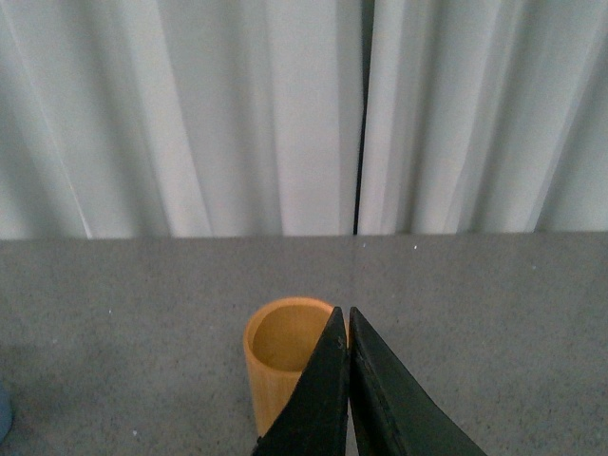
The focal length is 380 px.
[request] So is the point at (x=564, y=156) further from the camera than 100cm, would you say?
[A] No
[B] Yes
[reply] [A] No
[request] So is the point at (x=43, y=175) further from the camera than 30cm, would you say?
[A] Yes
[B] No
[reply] [A] Yes
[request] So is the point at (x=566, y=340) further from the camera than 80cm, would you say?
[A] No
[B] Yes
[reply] [A] No
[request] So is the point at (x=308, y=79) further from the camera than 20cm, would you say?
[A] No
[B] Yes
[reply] [B] Yes
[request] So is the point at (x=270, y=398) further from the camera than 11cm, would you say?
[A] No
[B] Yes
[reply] [B] Yes
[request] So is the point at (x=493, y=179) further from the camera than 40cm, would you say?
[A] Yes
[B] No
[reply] [A] Yes
